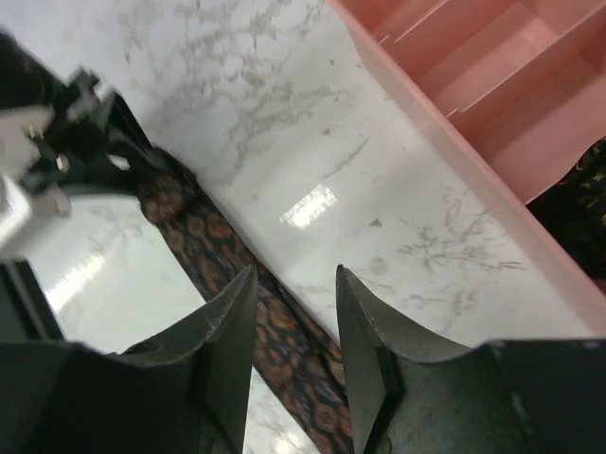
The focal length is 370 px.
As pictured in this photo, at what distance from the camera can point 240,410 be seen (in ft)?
0.343

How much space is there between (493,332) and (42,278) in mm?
411

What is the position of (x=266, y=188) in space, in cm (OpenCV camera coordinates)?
(-2.9, -3.2, 30.7)

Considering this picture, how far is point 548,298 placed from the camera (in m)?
0.237

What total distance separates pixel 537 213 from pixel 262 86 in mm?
232

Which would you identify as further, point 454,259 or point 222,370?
point 454,259

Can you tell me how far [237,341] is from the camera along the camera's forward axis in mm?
99

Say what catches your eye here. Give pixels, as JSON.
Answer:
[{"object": "tie", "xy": [284, 330]}]

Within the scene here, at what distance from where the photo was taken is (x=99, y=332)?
34.1 cm

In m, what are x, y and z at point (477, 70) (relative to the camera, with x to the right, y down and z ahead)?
(0.127, -0.113, 0.263)

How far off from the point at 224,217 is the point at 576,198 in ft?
0.795

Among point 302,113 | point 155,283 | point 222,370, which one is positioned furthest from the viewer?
point 155,283

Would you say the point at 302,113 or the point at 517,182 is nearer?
the point at 517,182

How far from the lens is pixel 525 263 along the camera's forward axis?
0.243 m

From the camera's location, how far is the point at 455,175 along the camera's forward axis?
263 mm

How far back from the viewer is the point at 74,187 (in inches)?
9.53

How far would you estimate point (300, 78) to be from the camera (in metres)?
0.310

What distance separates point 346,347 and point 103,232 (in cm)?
31.3
